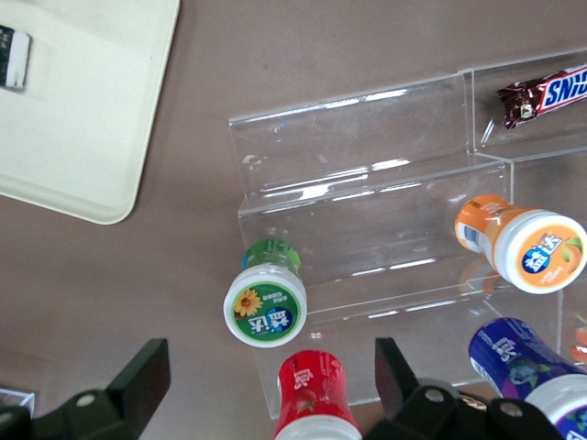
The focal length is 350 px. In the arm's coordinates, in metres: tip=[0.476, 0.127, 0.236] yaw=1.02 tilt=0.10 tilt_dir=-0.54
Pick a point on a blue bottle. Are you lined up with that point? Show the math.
Blue bottle: pixel (532, 376)
Going straight down, the gripper lands at: (283, 274)
Gap right in the image ~ 0.146 m
Gap up in the image ~ -0.051 m
Image right, in the arm's axes = (cos(yaw), sin(yaw)) = (cos(1.02), sin(1.02)) = (0.523, 0.852)
Image up, in the arm's axes = (-sin(yaw), cos(yaw)) = (-0.852, 0.523)
Move = gap right * image right + gap up * image up = 0.146 * (0.523, 0.852) + (-0.051) * (-0.852, 0.523) = (0.120, 0.098) m
New position = tip + move = (0.476, 0.127) + (0.120, 0.098) = (0.596, 0.225) m
Distance to move = sqrt(0.120**2 + 0.098**2) = 0.155 m
Lined up (within 0.02 m)? 0.155 >= 0.02, so no
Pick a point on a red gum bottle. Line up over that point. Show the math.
Red gum bottle: pixel (314, 394)
Going straight down, the gripper lands at: (283, 274)
Gap right in the image ~ 0.019 m
Gap up in the image ~ -0.069 m
Image right, in the arm's axes = (cos(yaw), sin(yaw)) = (cos(1.02), sin(1.02)) = (0.523, 0.852)
Image up, in the arm's axes = (-sin(yaw), cos(yaw)) = (-0.852, 0.523)
Move = gap right * image right + gap up * image up = 0.019 * (0.523, 0.852) + (-0.069) * (-0.852, 0.523) = (0.069, -0.020) m
New position = tip + move = (0.476, 0.127) + (0.069, -0.020) = (0.545, 0.107) m
Distance to move = sqrt(0.069**2 + (-0.020)**2) = 0.072 m
Lined up before moving (within 0.02 m)? 0.072 >= 0.02, so no
